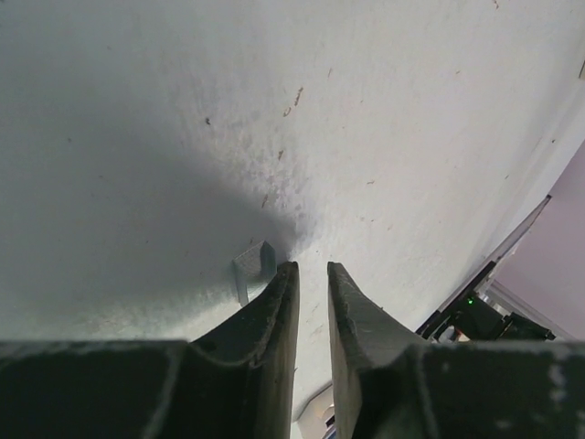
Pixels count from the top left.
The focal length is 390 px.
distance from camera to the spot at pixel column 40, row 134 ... 0.06 m.
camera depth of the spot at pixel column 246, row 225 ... 0.11 m.
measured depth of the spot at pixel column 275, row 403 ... 0.07 m.
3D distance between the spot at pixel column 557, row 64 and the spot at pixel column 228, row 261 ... 0.26 m.
